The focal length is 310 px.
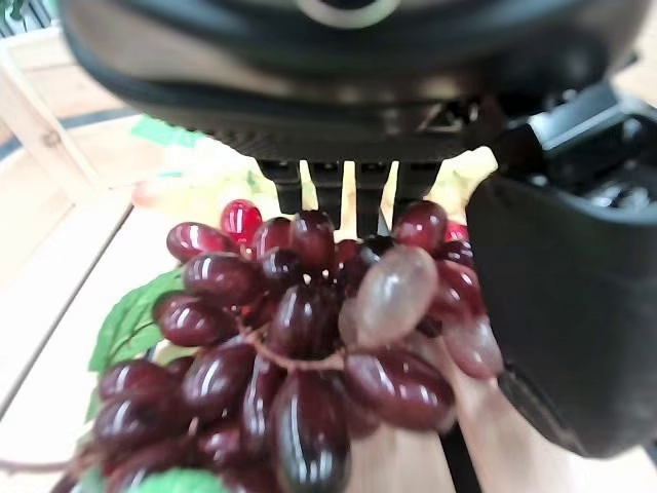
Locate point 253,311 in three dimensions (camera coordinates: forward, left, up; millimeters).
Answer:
(119, 36, -21)

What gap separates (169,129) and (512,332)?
28.5 centimetres

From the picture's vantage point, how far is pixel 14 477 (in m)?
0.124

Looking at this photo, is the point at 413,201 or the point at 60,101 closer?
the point at 413,201

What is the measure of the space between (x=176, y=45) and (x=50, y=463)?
177 millimetres

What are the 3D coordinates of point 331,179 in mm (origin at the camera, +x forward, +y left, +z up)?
(117, 5, 29)

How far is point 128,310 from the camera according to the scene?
0.163 metres

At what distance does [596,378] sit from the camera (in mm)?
64

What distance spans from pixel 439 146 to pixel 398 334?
60 millimetres

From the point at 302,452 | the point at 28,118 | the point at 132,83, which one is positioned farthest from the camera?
the point at 28,118

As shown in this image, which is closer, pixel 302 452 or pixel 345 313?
pixel 302 452

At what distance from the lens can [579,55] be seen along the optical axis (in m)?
0.045

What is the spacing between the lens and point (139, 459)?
0.081 m

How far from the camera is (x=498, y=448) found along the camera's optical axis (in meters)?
0.103

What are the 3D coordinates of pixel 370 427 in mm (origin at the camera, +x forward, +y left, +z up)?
(101, -8, -56)

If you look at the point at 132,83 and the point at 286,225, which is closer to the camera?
the point at 132,83

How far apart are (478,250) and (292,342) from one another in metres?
0.063

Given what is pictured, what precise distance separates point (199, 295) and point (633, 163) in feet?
0.405

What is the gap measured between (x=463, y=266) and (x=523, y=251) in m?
0.062

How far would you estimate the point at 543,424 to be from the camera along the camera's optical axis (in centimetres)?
8.3

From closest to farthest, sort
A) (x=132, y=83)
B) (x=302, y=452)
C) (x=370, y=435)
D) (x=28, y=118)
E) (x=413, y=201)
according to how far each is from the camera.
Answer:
(x=132, y=83)
(x=302, y=452)
(x=370, y=435)
(x=413, y=201)
(x=28, y=118)

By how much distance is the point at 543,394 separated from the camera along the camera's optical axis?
0.254 feet

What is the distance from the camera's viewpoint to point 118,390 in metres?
0.094
